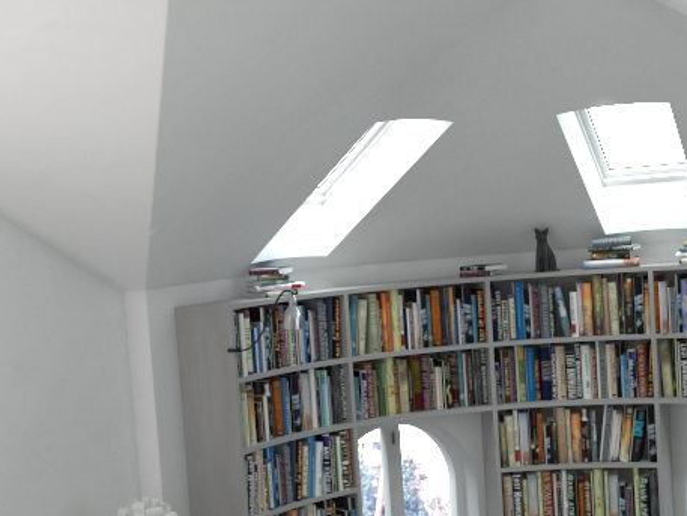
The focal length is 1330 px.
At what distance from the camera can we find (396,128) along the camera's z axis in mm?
7375

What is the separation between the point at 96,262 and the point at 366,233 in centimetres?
189

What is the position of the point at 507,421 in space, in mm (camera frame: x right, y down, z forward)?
(978, 985, 8045)

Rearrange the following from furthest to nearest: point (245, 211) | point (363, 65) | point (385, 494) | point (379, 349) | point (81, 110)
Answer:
point (385, 494)
point (379, 349)
point (245, 211)
point (363, 65)
point (81, 110)

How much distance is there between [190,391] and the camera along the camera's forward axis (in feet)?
23.2

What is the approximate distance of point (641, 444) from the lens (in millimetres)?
7978

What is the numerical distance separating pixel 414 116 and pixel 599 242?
5.59 feet

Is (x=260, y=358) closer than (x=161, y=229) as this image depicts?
No

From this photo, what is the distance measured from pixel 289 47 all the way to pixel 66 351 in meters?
2.12

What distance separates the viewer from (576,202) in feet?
25.8

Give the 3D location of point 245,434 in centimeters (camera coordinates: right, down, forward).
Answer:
(-52, 94, 708)

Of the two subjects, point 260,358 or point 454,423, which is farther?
point 454,423

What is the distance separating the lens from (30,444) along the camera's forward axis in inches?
238

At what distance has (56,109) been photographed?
4.88 meters

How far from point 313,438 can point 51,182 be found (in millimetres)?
2594

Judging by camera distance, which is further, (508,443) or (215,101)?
(508,443)

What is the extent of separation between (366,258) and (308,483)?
1.43 meters

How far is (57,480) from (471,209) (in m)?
2.98

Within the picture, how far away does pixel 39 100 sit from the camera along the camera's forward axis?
15.8 ft

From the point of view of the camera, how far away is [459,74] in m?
6.69

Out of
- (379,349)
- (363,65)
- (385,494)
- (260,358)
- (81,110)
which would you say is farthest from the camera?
(385,494)

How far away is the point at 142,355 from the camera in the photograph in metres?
6.86

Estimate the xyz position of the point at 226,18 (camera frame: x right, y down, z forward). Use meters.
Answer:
(-0.39, -0.80, 4.48)
